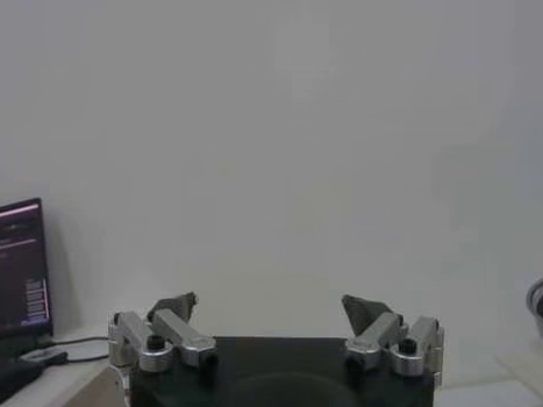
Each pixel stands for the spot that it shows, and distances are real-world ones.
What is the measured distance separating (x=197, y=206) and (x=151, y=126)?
16.3 centimetres

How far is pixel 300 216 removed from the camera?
2.109ft

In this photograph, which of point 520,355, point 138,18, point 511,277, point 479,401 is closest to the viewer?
point 520,355

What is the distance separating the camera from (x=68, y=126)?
680 millimetres

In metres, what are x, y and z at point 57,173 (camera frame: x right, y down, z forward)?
(-0.393, -0.054, 0.684)

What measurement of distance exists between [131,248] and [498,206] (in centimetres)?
61.4

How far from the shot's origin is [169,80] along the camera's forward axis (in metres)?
0.661

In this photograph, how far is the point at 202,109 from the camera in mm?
656

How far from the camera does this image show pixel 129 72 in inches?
26.28

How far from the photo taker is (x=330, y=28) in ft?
2.081

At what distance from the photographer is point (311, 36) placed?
2.091ft

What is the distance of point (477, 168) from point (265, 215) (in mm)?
346

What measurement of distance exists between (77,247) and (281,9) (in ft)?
1.805

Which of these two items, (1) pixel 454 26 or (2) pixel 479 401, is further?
(1) pixel 454 26

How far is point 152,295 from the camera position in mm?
670

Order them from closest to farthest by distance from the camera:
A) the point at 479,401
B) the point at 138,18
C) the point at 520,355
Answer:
the point at 520,355, the point at 479,401, the point at 138,18

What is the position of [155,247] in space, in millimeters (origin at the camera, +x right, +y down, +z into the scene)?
(-206, 77, 668)

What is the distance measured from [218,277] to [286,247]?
0.130m

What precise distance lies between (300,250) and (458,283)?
10.14 inches

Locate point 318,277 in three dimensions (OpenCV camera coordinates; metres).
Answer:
(0.077, 0.123, 0.642)

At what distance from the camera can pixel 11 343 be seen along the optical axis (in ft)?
2.062

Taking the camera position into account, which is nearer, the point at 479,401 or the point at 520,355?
the point at 520,355

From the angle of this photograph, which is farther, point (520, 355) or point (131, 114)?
point (131, 114)
